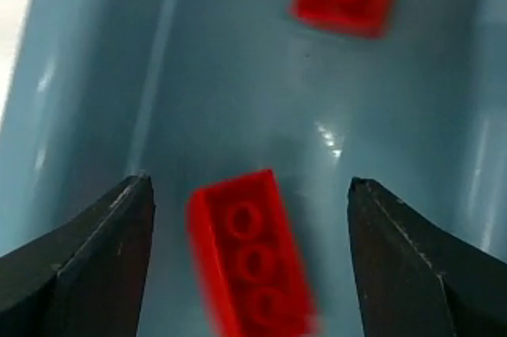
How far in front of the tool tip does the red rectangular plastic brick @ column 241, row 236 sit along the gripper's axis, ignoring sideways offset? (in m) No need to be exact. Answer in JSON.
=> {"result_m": 0.03}
